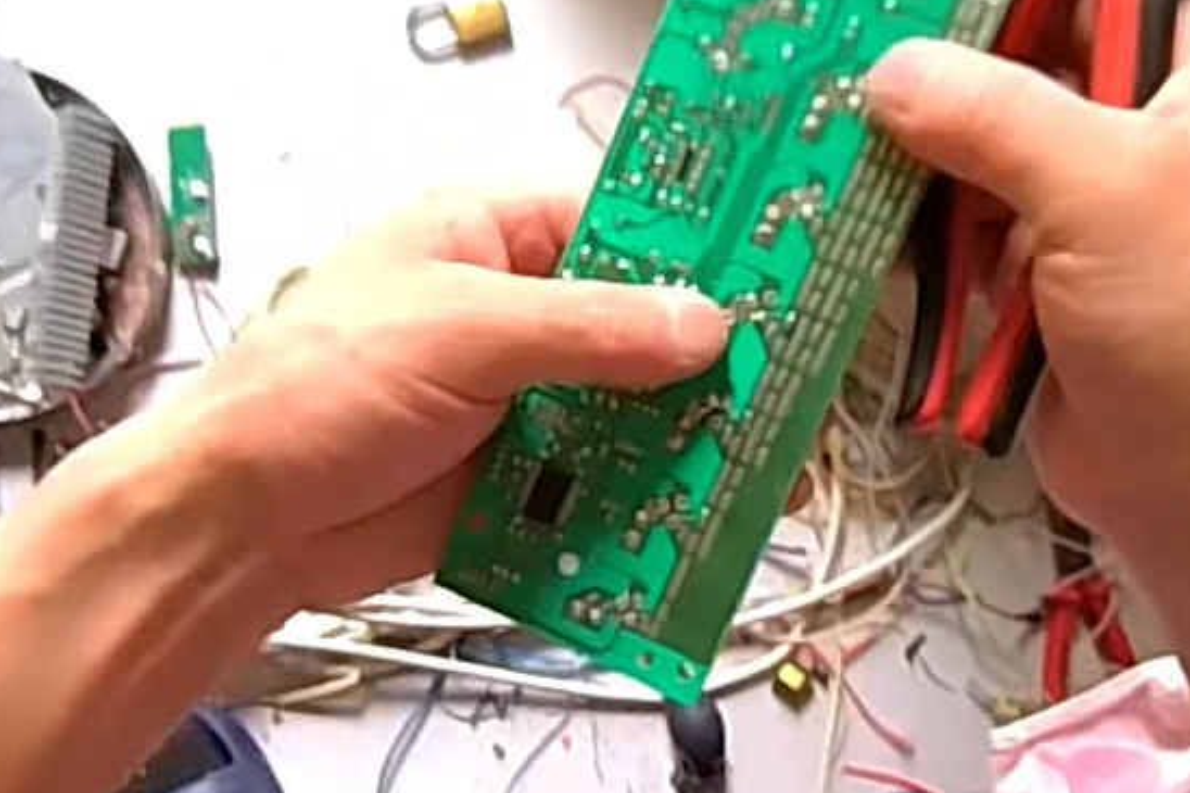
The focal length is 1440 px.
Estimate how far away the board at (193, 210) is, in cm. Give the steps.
Endpoints: (186, 124), (197, 279)
Real span ≈ 9.0 cm
Apparent span = sqrt((197 - 186)^2 + (279 - 124)^2) = 155 px
Distance from the camera = focal length * real span / apparent span = 1440 * 9.0 / 155 = 83.6 cm
